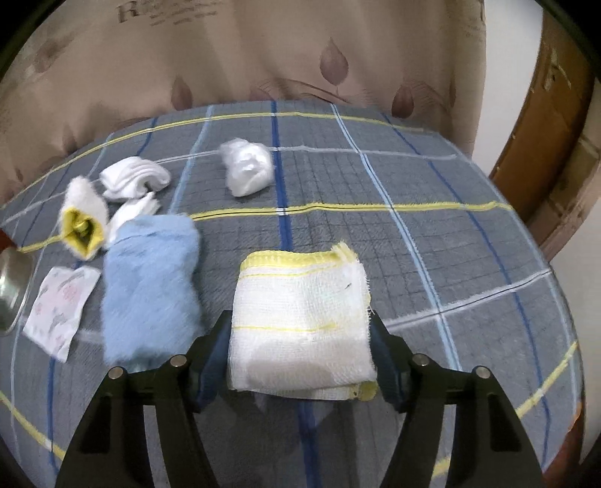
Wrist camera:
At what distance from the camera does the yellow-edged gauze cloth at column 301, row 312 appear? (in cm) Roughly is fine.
10 centimeters
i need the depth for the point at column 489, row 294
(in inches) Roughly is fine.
6 inches
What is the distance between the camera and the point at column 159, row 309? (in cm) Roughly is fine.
10 centimeters
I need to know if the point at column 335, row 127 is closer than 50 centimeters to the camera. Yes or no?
yes
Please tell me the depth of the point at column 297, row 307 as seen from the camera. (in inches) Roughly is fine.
4 inches
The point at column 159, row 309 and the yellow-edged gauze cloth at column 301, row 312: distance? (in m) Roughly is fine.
0.08 meters
